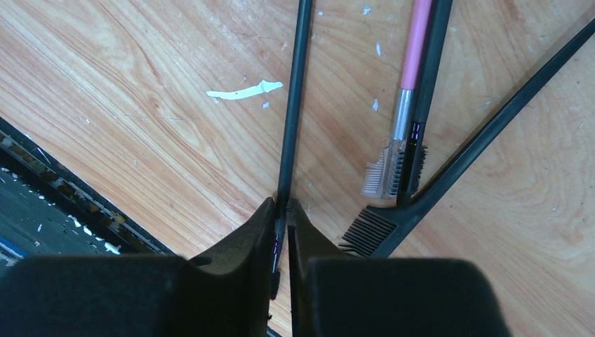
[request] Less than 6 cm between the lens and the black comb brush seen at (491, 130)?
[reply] no
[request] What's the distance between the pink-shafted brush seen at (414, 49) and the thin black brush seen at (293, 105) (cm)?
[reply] Looks like 5.0 cm.
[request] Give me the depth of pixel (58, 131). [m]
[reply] Estimated at 0.158 m.
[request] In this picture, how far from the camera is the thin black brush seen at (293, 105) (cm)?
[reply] Estimated at 12.6 cm.
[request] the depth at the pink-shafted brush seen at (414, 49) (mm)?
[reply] The camera is 107 mm from the pink-shafted brush seen at (414, 49).
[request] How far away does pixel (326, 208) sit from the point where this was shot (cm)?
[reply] I'd estimate 14.9 cm.
